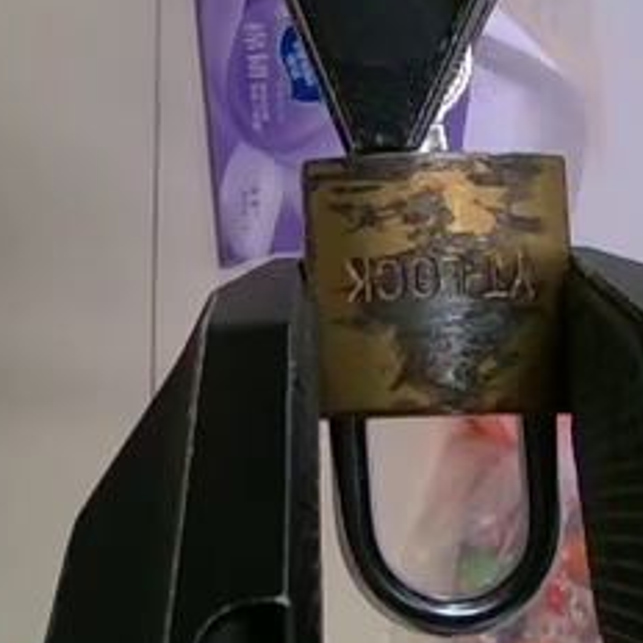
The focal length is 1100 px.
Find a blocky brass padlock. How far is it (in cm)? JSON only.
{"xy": [436, 250], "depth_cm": 9.7}
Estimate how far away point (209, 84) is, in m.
0.335
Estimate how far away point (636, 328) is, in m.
0.079
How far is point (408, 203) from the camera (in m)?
0.098
